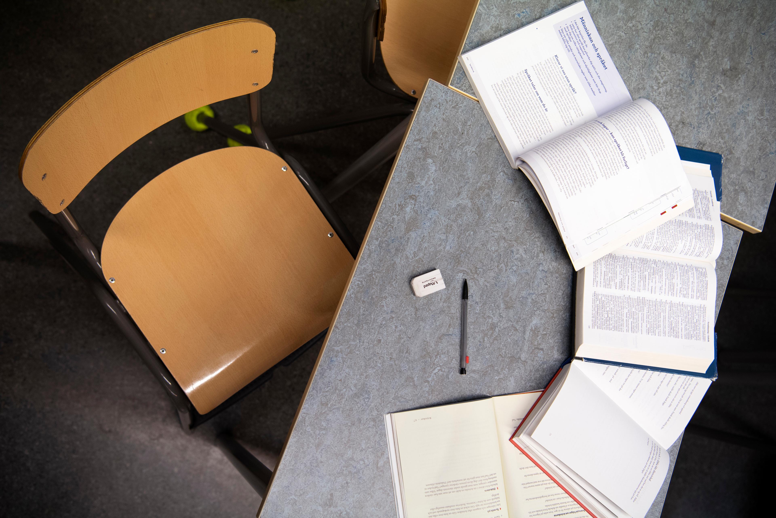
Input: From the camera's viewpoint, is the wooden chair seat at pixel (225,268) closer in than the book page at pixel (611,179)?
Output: No.
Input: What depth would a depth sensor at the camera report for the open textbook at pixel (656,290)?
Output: 83 centimeters.
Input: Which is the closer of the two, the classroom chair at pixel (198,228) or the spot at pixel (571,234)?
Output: The spot at pixel (571,234).
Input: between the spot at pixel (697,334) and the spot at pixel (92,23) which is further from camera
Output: The spot at pixel (92,23).
